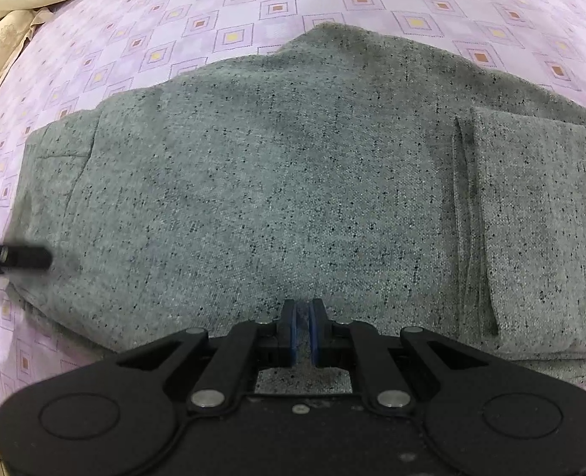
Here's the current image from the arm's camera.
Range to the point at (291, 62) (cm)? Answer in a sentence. The point at (291, 62) is at a depth of 16.2 cm.
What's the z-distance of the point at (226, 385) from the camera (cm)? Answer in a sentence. The camera sees the point at (226, 385) at a depth of 5.9 cm.
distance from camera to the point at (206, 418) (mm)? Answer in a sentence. The distance between the lens and the point at (206, 418) is 49 mm.
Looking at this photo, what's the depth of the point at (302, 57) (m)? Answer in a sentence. The camera sees the point at (302, 57) at a depth of 0.162 m.
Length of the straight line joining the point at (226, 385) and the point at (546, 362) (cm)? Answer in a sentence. The 3D distance between the point at (226, 385) and the point at (546, 362) comes to 14.4 cm.
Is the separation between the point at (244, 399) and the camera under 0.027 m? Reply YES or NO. NO
